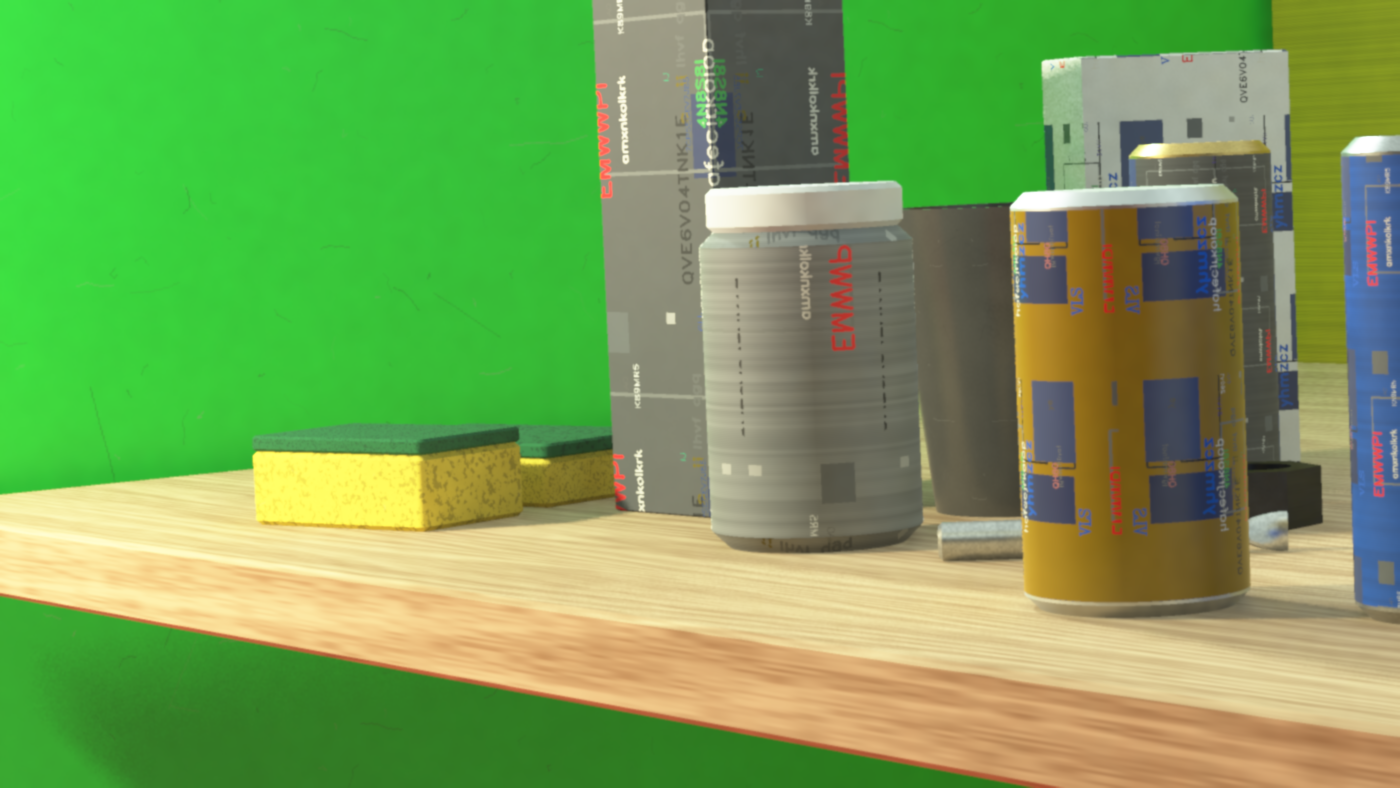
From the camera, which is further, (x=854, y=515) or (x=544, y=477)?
(x=544, y=477)

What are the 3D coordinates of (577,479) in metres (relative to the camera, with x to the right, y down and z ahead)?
(-0.049, 0.034, 1.347)

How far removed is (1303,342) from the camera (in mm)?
1986

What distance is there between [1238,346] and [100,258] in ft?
2.387

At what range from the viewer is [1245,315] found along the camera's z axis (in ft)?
4.086

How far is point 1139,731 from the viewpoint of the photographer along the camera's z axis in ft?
2.728

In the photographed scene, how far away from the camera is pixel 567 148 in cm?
170.1

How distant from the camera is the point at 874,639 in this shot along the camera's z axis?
937 mm

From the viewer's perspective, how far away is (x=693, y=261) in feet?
4.154

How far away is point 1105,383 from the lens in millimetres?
950

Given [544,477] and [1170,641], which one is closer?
[1170,641]

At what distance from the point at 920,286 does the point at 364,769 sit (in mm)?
527

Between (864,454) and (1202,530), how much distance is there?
207 mm

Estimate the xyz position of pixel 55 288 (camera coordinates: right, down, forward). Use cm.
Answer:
(-29.6, -4.8, 153.6)

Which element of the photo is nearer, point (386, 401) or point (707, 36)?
point (707, 36)

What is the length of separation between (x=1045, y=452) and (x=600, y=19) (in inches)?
15.58

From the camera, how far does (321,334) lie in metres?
1.620
